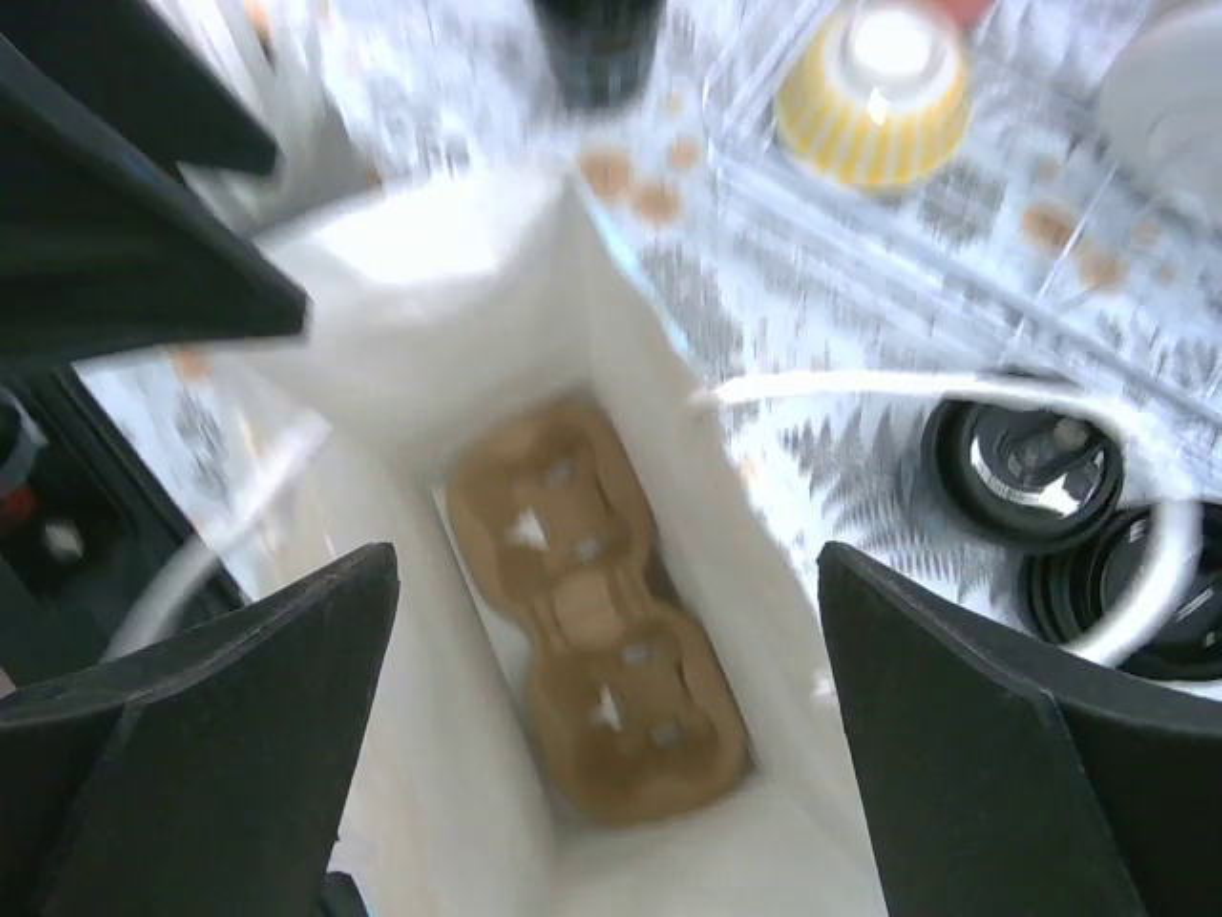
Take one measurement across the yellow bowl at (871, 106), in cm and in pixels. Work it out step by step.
Real size ≈ 10.4 cm
Edges: (810, 47), (957, 144)
Size in the image = √((957 − 810)² + (144 − 47)²) = 176 px
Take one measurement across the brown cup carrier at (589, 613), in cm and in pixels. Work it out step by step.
Real size ≈ 21.3 cm
Edges: (509, 424), (674, 815)
Size in the image = √((674 − 509)² + (815 − 424)²) = 424 px
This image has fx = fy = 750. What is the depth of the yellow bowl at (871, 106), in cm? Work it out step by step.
Depth = focal length × real size / size in the image = 750 × 10.4 / 176 = 44.3 cm
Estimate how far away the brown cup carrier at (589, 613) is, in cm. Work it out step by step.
Depth = focal length × real size / size in the image = 750 × 21.3 / 424 = 37.7 cm
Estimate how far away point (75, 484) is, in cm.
45.1
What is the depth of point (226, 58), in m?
0.33
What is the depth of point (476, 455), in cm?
40.5
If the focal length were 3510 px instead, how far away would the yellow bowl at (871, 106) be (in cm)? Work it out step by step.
Depth = focal length × real size / size in the image = 3510 × 10.4 / 176 = 207.4 cm
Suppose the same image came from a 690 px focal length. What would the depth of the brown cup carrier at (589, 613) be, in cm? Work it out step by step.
Depth = focal length × real size / size in the image = 690 × 21.3 / 424 = 34.7 cm
